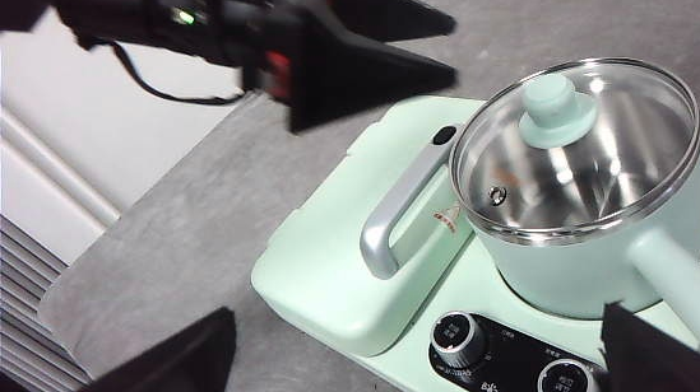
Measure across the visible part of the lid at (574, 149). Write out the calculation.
Real span ≈ 15.2 cm
Opposite edges: (459, 197), (694, 101)
Span in pixels = √((694 − 459)² + (197 − 101)²) = 254 px
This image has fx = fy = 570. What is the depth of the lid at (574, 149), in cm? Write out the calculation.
Distance = focal length × real span / span in pixels = 570 × 15.2 / 254 = 34.1 cm
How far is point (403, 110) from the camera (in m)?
0.579
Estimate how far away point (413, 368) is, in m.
0.405
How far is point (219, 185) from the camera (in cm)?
81.6
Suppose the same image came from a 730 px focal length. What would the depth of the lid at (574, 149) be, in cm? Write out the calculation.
Distance = focal length × real span / span in pixels = 730 × 15.2 / 254 = 43.7 cm
